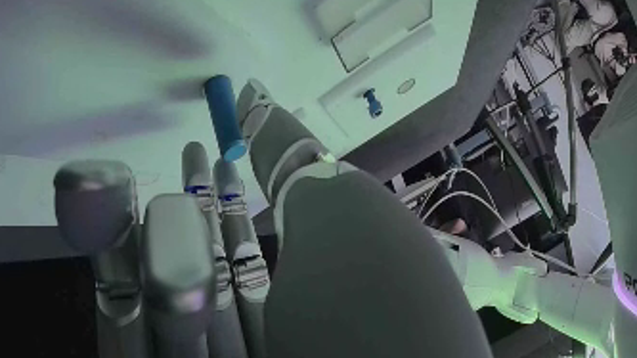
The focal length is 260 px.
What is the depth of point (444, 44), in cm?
20.4
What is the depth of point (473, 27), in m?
0.196
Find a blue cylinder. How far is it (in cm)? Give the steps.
Pixel: (219, 90)
Endpoints: (214, 76), (235, 160)
Size in the image = √((235 − 214)² + (160 − 76)²) = 87 px
Actual size ≈ 4.4 cm
Depth = focal length × actual size / size in the image = 260 × 4.4 / 87 = 13.1 cm
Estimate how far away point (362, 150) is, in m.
0.388
